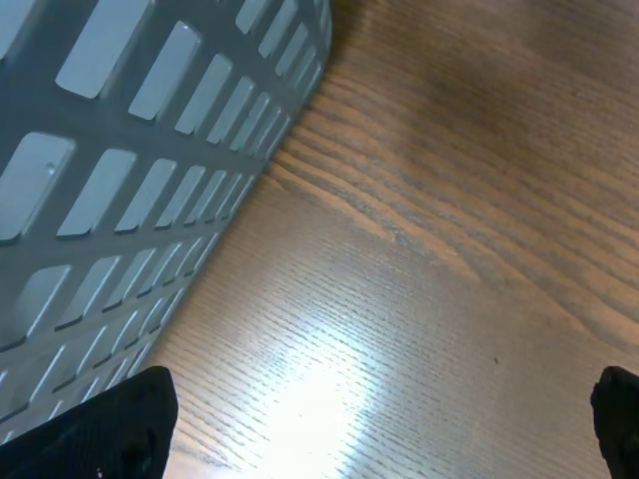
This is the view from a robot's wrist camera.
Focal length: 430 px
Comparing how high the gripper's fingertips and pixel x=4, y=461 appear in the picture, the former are higher.
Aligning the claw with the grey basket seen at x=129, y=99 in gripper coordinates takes 2.4 inches left and 2.3 inches up.
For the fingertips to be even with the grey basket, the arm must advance 1.5 inches.
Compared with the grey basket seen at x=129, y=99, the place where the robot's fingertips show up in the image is lower.
